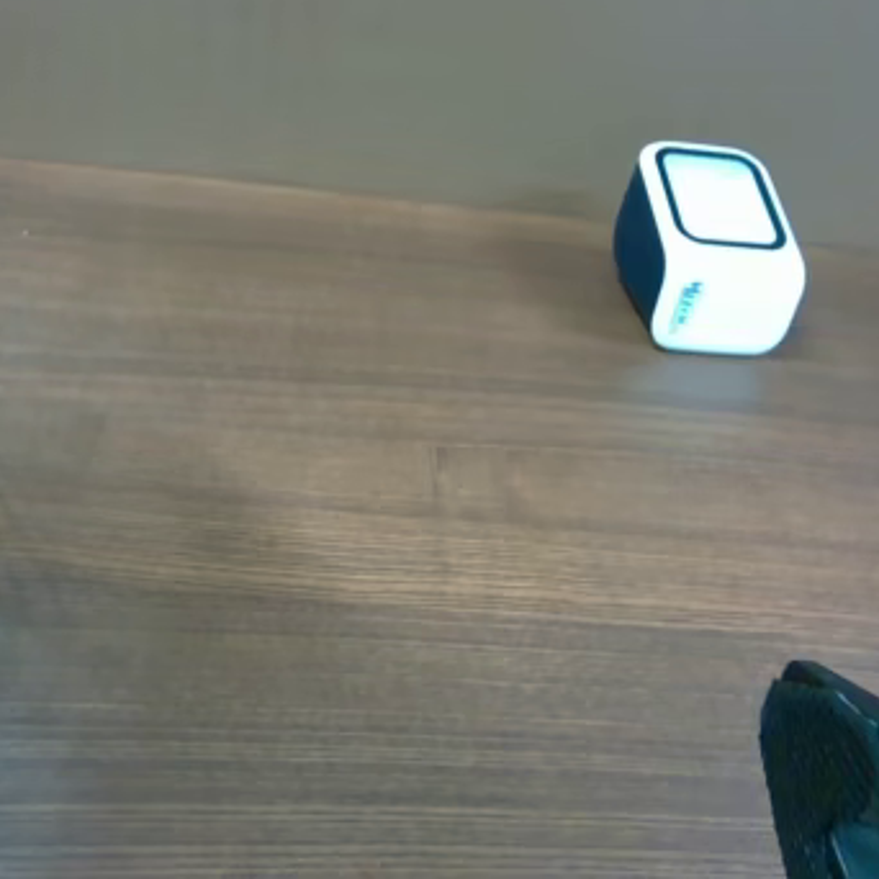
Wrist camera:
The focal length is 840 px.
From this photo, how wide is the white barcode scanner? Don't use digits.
Eleven centimetres.

